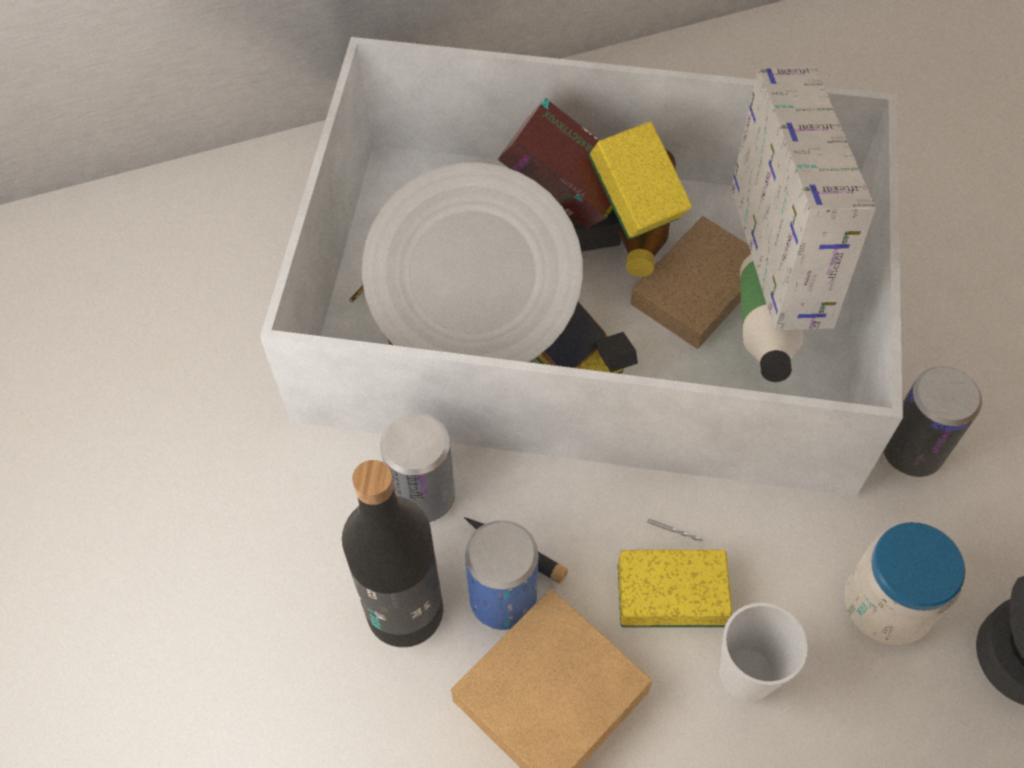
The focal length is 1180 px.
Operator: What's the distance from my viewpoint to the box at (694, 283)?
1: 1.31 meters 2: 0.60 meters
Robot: 1
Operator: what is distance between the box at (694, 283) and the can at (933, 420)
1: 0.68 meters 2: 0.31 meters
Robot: 2
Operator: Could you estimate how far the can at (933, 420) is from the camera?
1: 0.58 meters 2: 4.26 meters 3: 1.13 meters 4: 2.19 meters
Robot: 3
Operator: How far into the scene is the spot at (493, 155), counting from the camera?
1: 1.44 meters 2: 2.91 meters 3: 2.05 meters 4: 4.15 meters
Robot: 1
